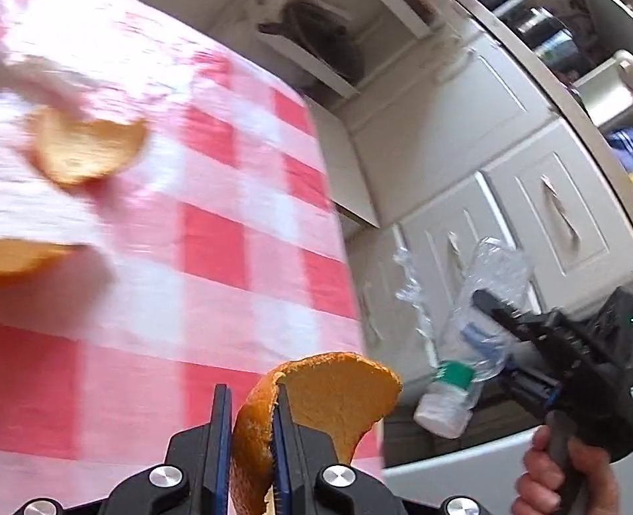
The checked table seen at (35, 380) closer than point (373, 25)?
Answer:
Yes.
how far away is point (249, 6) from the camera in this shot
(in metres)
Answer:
Point (249, 6) sits about 0.947 metres away.
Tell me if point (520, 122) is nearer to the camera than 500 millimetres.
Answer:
No.
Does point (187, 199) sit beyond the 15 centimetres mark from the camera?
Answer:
Yes.
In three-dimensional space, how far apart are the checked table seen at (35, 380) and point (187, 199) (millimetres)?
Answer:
Roughly 159 millimetres.
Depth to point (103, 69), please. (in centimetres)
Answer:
Around 26.0 centimetres.
